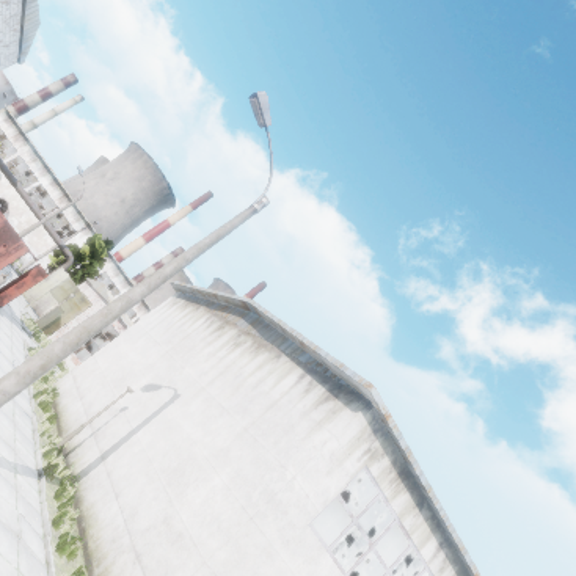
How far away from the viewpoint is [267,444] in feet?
45.1

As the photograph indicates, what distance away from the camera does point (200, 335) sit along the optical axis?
70.0 ft

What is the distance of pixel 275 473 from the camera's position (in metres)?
12.8

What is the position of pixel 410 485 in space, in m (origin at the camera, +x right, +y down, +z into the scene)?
(3.30, 5.39, 14.49)

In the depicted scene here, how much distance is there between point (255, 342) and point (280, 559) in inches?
297

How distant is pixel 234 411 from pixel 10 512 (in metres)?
6.51

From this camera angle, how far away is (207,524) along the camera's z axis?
12.4m

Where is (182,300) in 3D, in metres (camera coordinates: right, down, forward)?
(-5.51, 0.59, 25.71)

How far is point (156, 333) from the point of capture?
2381 centimetres

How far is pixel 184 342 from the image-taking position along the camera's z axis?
21.4m

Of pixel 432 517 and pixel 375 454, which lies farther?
pixel 432 517

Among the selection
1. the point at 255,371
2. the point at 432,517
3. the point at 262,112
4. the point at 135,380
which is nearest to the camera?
the point at 262,112

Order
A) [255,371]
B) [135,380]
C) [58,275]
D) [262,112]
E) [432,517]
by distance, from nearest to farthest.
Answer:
[262,112] < [432,517] < [255,371] < [135,380] < [58,275]

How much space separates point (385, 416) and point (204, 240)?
6.30m

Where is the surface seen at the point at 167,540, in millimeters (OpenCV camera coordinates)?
(-3017, 6157, 12640)

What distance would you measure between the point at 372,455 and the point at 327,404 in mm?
1716

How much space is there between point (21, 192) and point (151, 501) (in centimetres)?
3834

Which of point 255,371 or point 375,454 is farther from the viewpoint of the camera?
point 255,371

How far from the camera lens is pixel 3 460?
12827 millimetres

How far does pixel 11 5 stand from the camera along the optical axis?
26.4 m

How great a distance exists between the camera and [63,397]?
74.9 ft

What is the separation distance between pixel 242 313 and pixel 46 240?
168 feet

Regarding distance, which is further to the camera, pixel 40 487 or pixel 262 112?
pixel 40 487
